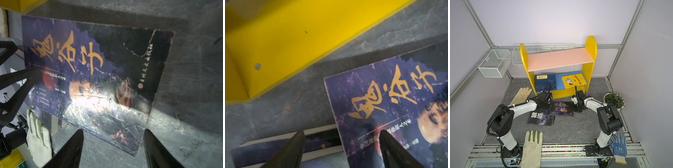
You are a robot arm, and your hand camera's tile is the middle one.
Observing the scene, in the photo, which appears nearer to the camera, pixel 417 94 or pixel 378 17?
pixel 417 94

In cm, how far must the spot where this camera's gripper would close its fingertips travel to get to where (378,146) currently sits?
4.4

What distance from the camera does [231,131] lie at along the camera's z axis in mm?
161

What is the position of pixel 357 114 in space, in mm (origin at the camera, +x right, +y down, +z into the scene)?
(23, 31, 102)

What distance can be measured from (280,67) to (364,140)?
151mm

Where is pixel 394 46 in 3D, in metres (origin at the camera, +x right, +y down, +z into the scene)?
(0.097, -0.058, 0.151)

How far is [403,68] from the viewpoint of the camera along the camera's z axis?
0.119 meters

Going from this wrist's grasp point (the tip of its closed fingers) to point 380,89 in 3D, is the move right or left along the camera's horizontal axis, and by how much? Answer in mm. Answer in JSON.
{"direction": "right", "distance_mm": 51}

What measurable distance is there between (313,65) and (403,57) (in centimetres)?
13.3

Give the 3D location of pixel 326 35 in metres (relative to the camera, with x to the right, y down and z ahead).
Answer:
(-0.016, -0.072, 0.150)

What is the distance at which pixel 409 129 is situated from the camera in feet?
0.352

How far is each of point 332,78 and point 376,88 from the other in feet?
0.176

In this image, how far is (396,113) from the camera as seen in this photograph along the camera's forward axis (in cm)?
10.9

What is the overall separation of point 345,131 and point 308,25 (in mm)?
155

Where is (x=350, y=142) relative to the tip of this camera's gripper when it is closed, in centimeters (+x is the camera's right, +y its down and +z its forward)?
(1.2, 0.6, 0.2)

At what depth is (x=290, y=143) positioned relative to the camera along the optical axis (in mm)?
76

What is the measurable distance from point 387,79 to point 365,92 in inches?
1.35

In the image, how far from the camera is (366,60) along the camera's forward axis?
15.2 cm

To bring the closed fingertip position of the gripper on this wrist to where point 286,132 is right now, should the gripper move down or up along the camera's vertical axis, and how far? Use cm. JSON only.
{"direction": "down", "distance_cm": 2.2}

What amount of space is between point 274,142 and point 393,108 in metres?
0.162

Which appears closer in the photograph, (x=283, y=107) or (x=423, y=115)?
(x=423, y=115)

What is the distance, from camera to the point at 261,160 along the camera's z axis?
0.133 meters

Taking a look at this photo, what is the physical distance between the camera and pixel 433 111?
11.4 centimetres

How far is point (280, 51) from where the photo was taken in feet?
0.501
